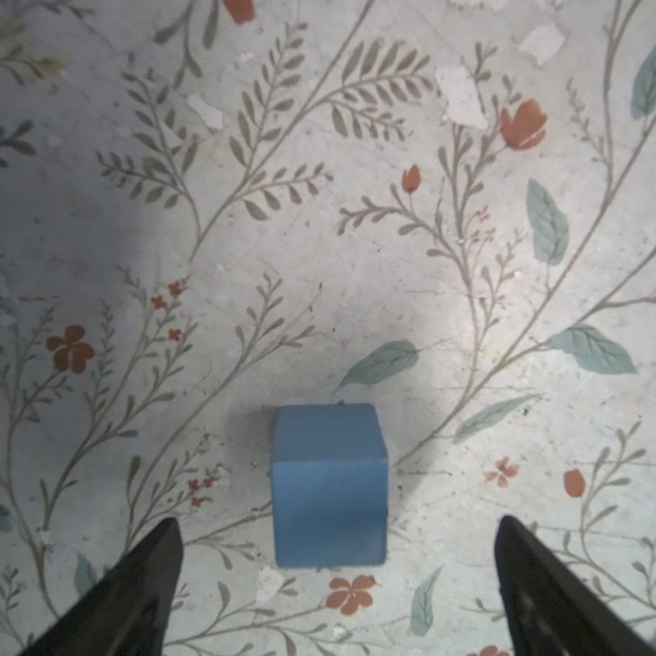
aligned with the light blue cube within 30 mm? yes
